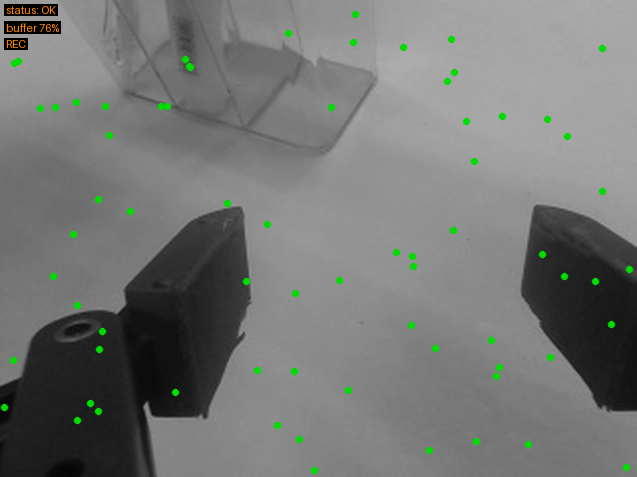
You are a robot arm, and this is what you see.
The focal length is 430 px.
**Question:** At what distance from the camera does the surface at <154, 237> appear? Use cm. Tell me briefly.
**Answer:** Roughly 18.3 centimetres from the viewpoint.

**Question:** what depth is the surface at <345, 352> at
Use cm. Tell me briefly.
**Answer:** Approximately 14.4 centimetres.

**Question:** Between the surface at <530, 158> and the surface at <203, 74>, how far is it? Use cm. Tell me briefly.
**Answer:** Best guess: 14.2 centimetres.

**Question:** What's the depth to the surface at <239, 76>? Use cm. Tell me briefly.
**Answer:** Maybe 17.5 centimetres.

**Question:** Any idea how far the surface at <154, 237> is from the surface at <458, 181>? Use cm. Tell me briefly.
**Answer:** Around 12.7 centimetres.

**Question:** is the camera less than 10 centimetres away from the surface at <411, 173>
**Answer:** No.

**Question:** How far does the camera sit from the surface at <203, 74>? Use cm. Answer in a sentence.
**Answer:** Its depth is about 18.6 centimetres.

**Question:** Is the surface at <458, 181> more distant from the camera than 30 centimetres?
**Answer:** No.

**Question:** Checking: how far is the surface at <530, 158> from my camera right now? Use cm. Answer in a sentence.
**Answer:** I'd say 17.5 centimetres.

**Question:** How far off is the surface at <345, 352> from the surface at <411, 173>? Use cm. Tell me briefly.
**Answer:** Around 8.0 centimetres, point to point.

